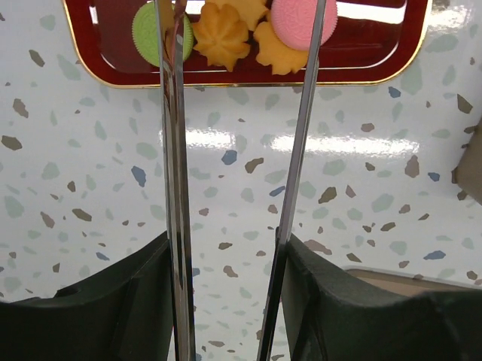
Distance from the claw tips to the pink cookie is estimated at 14 cm.
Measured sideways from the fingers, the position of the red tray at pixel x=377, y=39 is 10 cm right.
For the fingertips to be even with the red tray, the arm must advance 13 cm.
